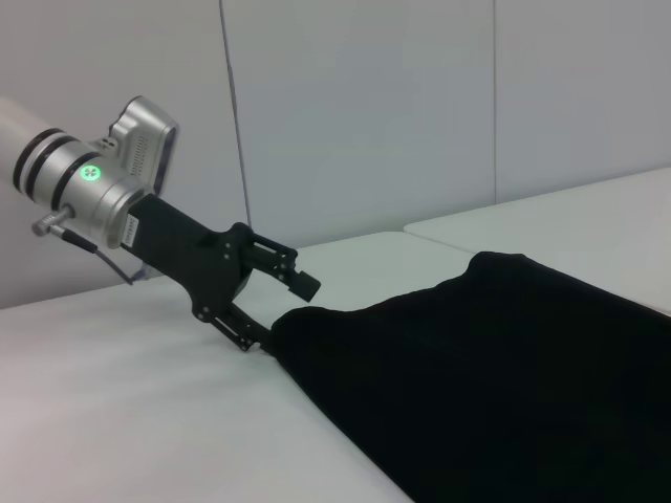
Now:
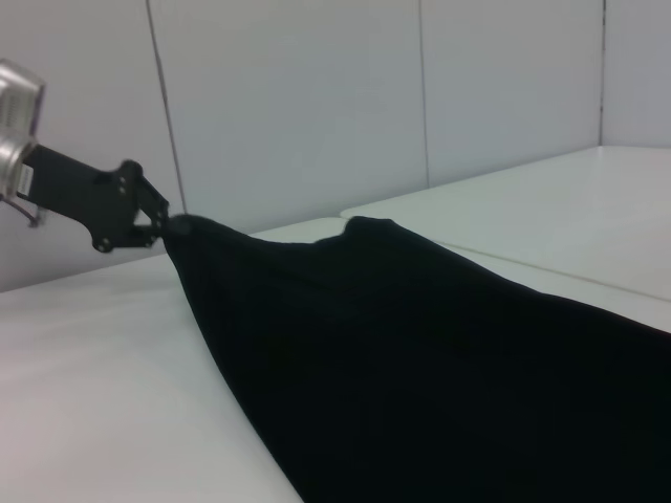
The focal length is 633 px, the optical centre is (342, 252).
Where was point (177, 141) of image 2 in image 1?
[244, 150]
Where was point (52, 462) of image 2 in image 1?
[112, 481]
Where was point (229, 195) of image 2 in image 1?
[292, 205]
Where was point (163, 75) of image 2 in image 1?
[233, 84]
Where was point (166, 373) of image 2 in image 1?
[226, 391]
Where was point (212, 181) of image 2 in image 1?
[276, 191]
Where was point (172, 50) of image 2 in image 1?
[243, 59]
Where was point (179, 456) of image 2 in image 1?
[239, 484]
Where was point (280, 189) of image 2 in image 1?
[343, 200]
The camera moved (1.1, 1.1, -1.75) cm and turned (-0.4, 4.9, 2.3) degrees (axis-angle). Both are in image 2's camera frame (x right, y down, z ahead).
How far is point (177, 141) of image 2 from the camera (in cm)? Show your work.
Match in image 1: (244, 150)
Lens distortion: small
Without the rotation = (244, 150) rotated by (0.4, -4.9, -2.3) degrees = (183, 149)
Parallax in y = 149 - 141 = 8 px, too small to triangulate
Estimated depth ≈ 78.5 cm
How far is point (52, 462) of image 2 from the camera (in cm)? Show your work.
Match in image 1: (112, 481)
Lens distortion: small
Without the rotation = (112, 481) rotated by (0.4, -4.9, -2.3) degrees = (59, 494)
Parallax in y = 494 - 462 = 32 px
Pixels from centre = 494 - 252 = 242 px
Depth = (focal length · move down - pixels from centre · move ahead) / parallax = (633 · 1.1 - 242 · (-1.75)) / 32 = (696.3 - (-423.5)) / 32 = 1119.8 / 32 = 35.0 cm
